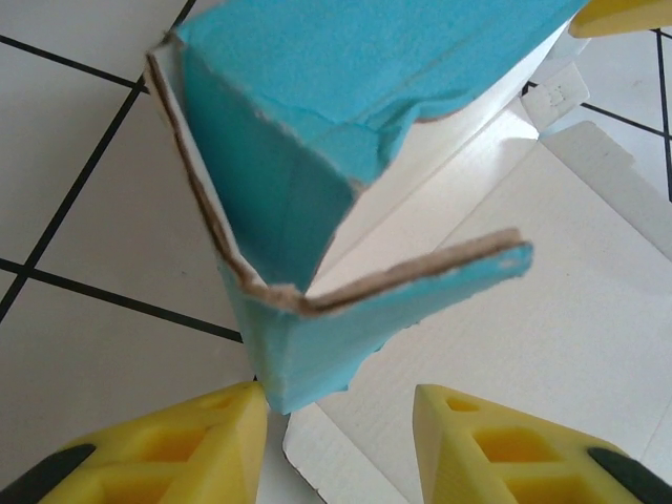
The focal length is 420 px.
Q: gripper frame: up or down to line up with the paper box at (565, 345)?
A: down
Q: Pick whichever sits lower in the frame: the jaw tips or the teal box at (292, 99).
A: the jaw tips
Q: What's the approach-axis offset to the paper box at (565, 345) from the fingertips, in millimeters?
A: 89
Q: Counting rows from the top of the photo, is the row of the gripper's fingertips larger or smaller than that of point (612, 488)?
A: smaller
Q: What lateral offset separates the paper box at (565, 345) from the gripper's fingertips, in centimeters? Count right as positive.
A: 10.9
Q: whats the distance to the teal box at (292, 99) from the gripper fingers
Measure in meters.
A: 0.071
